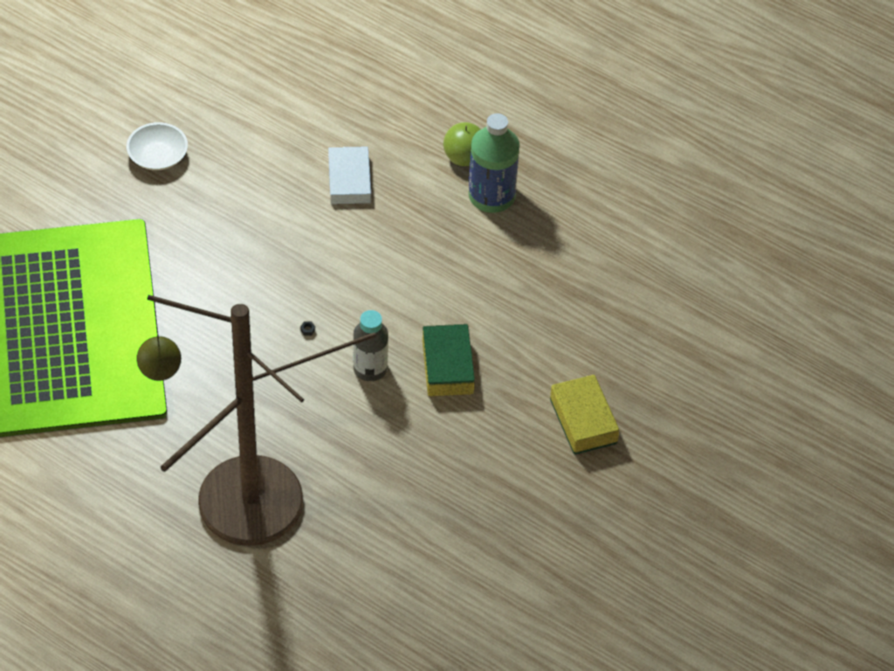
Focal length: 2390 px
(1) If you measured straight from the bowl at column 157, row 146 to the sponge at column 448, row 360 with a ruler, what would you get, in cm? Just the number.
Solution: 60
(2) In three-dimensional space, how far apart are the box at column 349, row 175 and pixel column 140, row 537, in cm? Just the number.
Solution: 68
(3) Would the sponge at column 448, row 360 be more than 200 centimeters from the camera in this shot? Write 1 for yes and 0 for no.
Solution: 1
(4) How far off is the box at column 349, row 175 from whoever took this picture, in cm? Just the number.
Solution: 353
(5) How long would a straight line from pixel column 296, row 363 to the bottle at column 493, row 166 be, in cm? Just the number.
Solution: 58
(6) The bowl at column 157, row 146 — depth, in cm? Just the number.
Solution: 358
